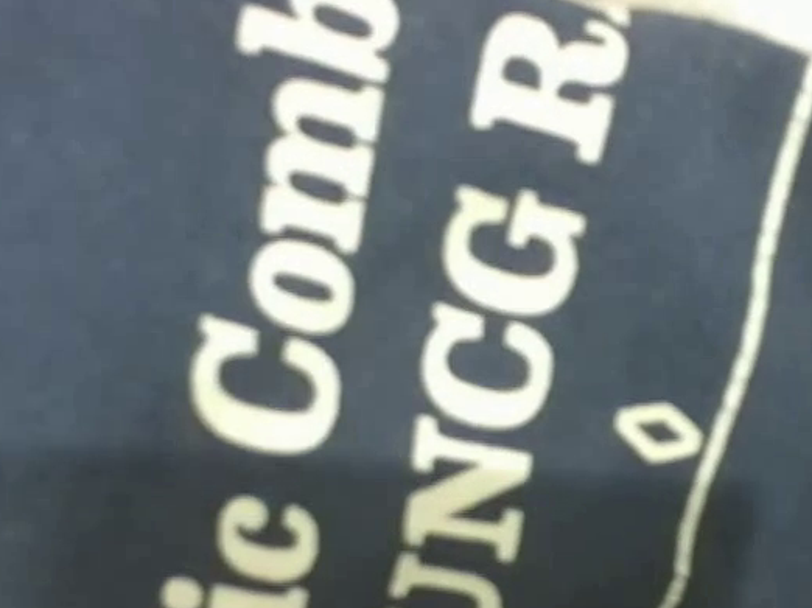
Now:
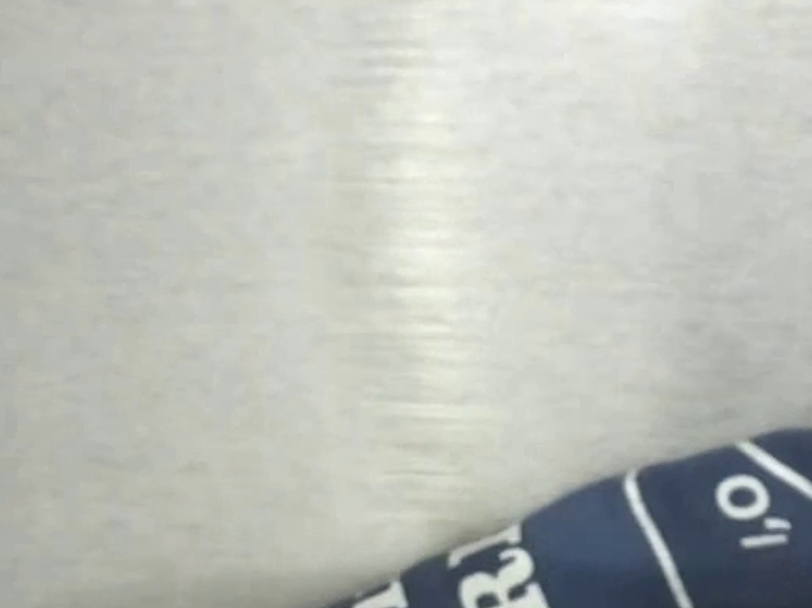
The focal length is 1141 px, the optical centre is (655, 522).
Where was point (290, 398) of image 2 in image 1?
out of view
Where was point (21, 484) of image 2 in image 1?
out of view
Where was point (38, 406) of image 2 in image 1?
out of view
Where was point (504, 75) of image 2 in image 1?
out of view
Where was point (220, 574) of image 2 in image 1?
out of view
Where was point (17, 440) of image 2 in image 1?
out of view
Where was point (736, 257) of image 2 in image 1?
out of view
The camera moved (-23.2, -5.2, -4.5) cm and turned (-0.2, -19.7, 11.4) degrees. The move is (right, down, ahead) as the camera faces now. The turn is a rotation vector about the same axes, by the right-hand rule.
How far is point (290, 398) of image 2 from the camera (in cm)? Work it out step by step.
In image 1: out of view, so can't triangulate
Depth ≈ 20.2 cm
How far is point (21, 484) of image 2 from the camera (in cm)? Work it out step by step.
In image 1: out of view, so can't triangulate
Depth ≈ 21.3 cm
